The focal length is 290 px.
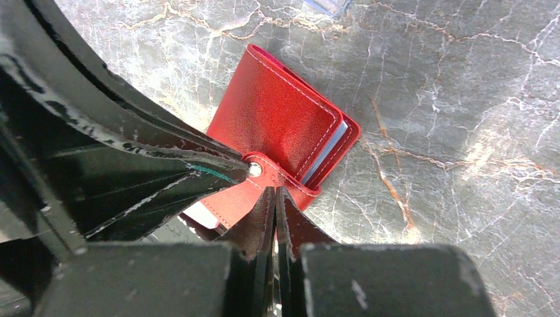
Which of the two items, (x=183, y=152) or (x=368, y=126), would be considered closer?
(x=183, y=152)

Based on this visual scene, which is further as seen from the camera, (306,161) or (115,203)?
(306,161)

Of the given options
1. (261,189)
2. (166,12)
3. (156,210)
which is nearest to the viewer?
(156,210)

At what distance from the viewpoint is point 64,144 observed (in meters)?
0.08

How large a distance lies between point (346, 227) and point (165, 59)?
0.574ft

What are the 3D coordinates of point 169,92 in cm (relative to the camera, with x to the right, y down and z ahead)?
(-8.4, -5.0, 21.7)

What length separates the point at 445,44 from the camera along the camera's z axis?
4.98 inches

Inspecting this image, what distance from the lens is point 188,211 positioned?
0.22m

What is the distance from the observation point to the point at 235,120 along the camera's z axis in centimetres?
16.4

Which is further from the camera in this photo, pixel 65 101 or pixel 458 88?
pixel 458 88

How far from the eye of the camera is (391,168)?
14.8cm

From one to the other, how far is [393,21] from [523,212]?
10.3 centimetres

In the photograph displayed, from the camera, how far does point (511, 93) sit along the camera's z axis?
11.8 centimetres

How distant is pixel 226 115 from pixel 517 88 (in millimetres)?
138

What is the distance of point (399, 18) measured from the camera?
0.13 metres

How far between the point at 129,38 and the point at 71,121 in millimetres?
199

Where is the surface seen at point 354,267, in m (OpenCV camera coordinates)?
(0.008, 0.012, 0.032)

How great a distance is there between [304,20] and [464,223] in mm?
131

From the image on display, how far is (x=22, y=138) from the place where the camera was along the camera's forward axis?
0.06m

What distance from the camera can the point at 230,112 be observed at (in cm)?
16.5

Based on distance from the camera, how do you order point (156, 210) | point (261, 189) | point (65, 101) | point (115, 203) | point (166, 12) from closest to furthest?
point (65, 101), point (115, 203), point (156, 210), point (261, 189), point (166, 12)

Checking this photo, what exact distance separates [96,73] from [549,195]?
17.6cm

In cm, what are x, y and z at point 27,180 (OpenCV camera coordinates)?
(-6.3, 0.6, 7.0)
